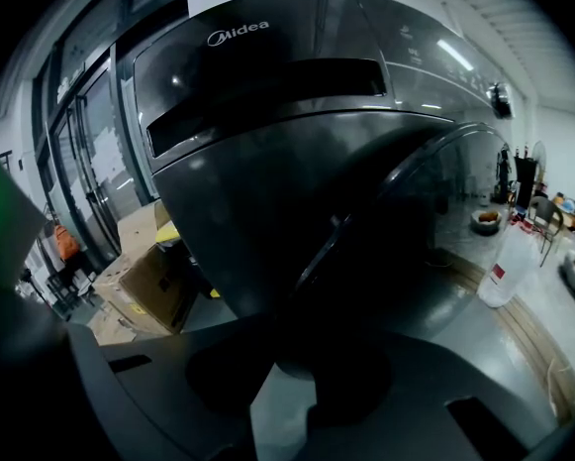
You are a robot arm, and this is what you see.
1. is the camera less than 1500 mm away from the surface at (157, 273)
Yes
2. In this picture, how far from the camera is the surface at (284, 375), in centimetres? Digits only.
43.1
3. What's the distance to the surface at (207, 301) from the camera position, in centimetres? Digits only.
85.5
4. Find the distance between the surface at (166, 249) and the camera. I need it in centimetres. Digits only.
61.6
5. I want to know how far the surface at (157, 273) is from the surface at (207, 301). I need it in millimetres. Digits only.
359
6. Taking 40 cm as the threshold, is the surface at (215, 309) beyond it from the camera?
Yes
